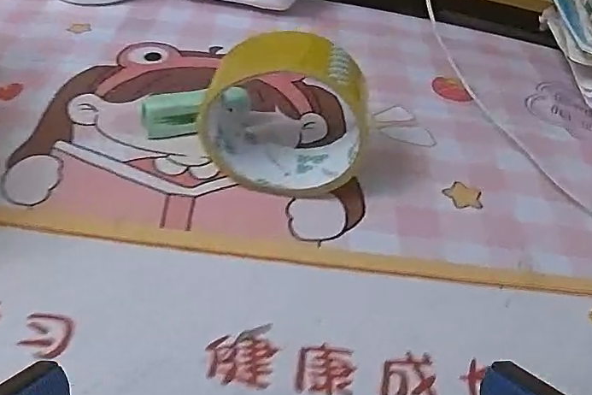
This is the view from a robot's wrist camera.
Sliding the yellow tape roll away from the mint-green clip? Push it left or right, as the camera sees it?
right
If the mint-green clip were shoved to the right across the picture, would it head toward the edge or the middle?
the middle
